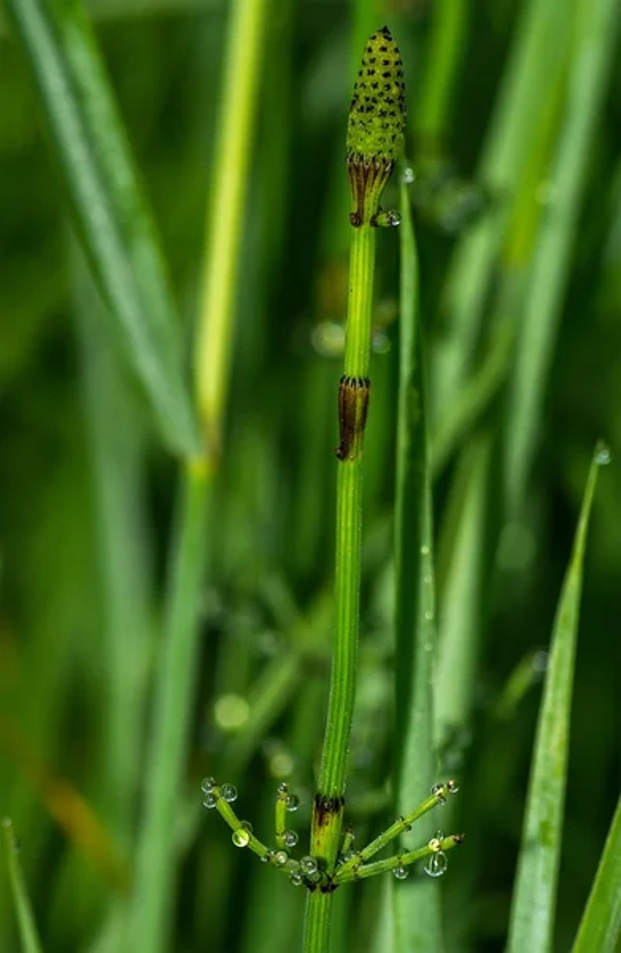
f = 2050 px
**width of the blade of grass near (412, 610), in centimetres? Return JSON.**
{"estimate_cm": 0.4}

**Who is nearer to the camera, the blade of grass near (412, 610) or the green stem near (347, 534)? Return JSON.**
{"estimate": "green stem"}

